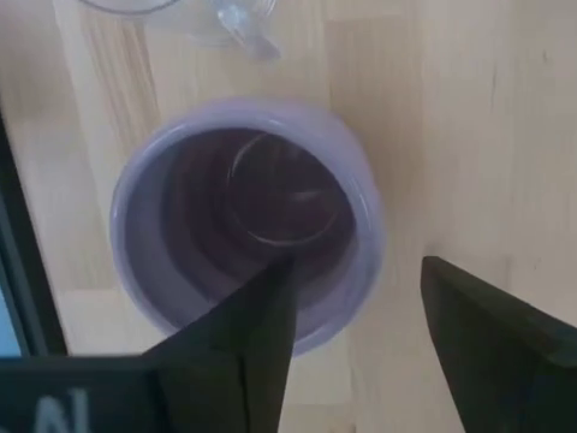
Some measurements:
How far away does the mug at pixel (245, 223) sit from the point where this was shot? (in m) about 0.211 m
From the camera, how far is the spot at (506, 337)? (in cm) about 6.4 cm
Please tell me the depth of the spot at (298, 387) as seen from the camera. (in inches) about 9.9 in
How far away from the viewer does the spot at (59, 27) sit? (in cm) about 21.8 cm
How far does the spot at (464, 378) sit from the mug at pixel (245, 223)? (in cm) about 14.9 cm
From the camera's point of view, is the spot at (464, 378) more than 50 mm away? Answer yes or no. yes
